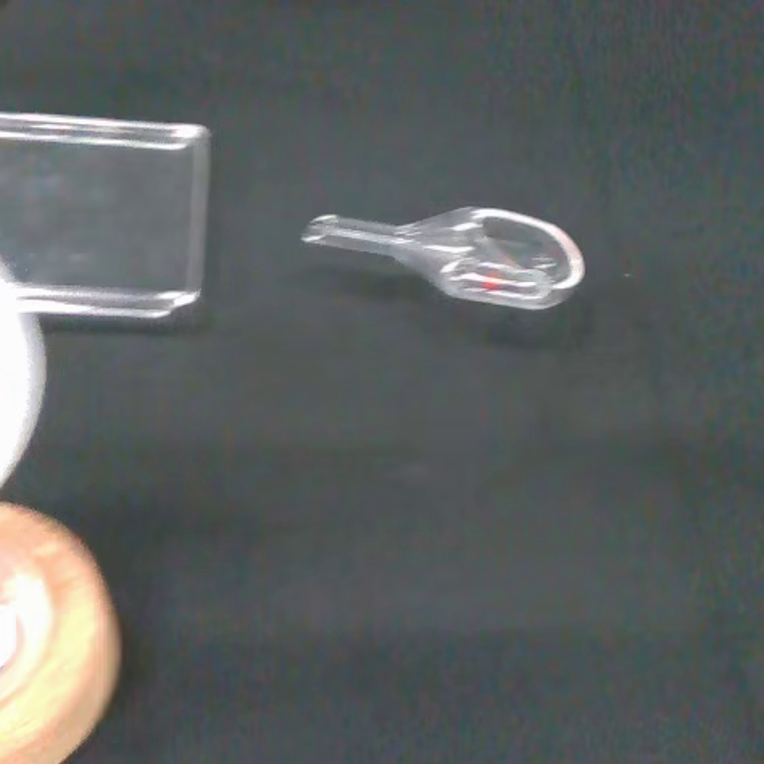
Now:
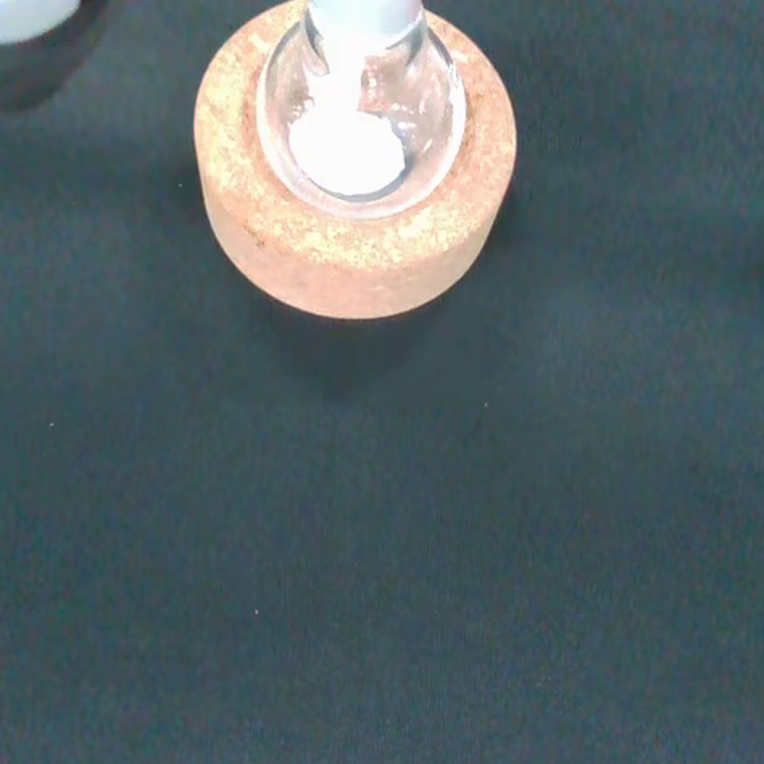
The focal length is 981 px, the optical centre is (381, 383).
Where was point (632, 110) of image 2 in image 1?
[240, 549]
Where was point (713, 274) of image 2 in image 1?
[315, 700]
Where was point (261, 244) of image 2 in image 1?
out of view
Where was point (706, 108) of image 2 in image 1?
[308, 537]
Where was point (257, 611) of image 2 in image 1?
out of view
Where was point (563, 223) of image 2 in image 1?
[174, 671]
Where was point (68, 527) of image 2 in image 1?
out of view
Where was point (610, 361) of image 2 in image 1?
out of view
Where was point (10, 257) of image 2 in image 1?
out of view
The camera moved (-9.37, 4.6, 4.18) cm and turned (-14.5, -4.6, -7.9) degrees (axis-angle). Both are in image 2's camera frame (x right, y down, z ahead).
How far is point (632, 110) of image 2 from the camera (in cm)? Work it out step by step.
Same point in image 1: (240, 549)
Lens distortion: small
With the camera's turn undone = (240, 549) rotated by (14.5, 4.6, 7.9) degrees = (317, 284)
Parallax in x = 317 − 632 = -315 px
Pixels from centre = 317 − 381 = -64 px
Depth = (focal length × move right − pixels from centre × move ahead) / parallax = (981 × (-9.37) − (-64) × 4.18) / (-315) = (-9191.97 − (-267.52)) / (-315) = -8924.45 / (-315) = 28.3 cm
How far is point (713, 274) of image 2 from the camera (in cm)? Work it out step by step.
Same point in image 1: (315, 700)
Lens distortion: small
With the camera's turn undone = (315, 700) rotated by (14.5, 4.6, 7.9) degrees = (371, 435)
Parallax in x = 371 − 713 = -342 px
Pixels from centre = 371 − 381 = -10 px
Depth = (focal length × move right − pixels from centre × move ahead) / parallax = (981 × (-9.37) − (-10) × 4.18) / (-342) = (-9191.97 − (-41.8)) / (-342) = -9150.17 / (-342) = 26.8 cm
